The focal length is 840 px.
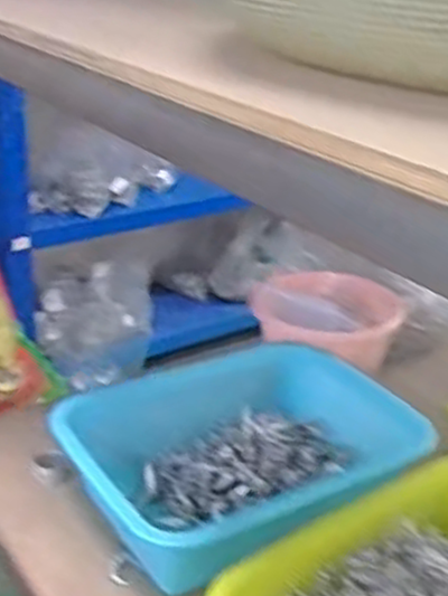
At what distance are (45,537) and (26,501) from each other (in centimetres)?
4.3

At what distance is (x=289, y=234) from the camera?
104.35 inches

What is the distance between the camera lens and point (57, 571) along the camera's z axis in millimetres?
624

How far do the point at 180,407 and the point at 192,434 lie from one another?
0.026 m

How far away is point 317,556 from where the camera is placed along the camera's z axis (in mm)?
568

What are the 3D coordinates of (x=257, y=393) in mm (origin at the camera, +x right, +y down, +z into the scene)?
(30, 84, 762)

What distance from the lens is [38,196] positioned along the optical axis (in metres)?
2.311

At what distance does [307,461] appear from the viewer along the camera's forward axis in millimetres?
703

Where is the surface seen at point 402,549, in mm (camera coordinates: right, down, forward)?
(118, 165, 567)

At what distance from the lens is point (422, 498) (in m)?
0.624

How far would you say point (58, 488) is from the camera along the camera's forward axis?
69.5 cm

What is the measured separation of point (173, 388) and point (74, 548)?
0.498ft

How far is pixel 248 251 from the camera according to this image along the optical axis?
2.716 metres

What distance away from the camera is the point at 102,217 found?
2.318 meters

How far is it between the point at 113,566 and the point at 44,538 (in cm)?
6.4

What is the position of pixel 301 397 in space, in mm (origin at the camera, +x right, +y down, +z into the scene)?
(71, 89, 769)

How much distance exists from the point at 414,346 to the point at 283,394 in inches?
7.99
